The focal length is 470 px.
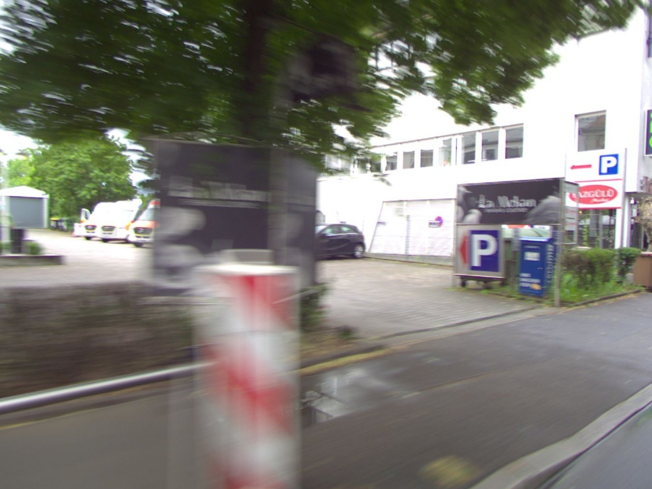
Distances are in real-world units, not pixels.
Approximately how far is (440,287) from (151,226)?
844cm

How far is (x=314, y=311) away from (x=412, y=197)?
66.0 ft

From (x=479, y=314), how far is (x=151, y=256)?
610 cm

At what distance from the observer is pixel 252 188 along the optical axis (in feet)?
15.2

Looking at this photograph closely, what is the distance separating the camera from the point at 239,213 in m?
4.62

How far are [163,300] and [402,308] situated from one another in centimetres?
534

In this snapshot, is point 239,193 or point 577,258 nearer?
point 239,193

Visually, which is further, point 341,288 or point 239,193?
point 341,288

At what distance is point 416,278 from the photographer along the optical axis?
13.4 m

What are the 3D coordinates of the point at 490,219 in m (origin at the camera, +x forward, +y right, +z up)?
(10.91, 3.75, 0.55)

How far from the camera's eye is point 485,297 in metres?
10.2

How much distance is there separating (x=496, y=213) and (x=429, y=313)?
3.68 m

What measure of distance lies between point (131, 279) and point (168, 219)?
2.33 feet

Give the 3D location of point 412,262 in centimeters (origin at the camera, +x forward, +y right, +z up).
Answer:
(1823, 330, -65)

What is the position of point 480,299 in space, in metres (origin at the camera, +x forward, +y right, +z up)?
(9.95, 3.21, -1.11)

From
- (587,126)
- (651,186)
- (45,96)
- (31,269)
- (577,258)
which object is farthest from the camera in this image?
(587,126)

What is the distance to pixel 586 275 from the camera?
10743 millimetres

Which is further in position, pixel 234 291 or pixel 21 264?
pixel 21 264

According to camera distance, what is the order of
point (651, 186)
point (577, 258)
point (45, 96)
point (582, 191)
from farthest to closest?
point (651, 186) > point (582, 191) > point (577, 258) > point (45, 96)

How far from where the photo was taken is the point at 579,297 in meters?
10.2

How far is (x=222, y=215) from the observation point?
15.1 ft

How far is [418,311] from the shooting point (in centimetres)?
847

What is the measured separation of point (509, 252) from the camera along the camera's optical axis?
451 inches
